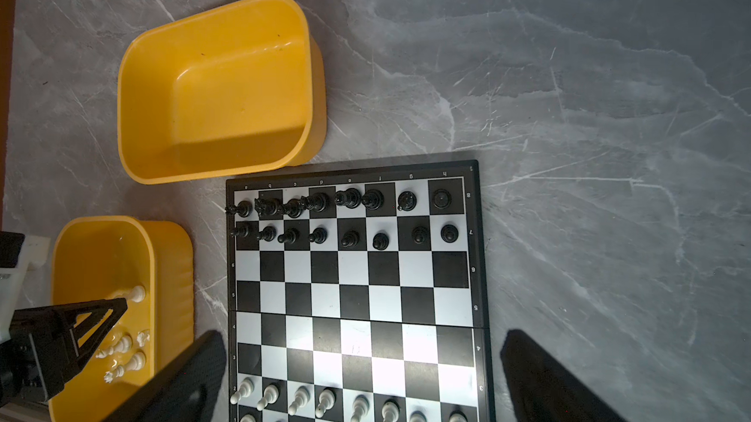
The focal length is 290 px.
> Reading the photo left to right like a line of English text, do you come to the yellow tray at (222, 92) after or before the photo's centre?
before
> To find the yellow tray at (222, 92) in a copy of this photo flipped top-to-bottom, should you look on the left or right?
left
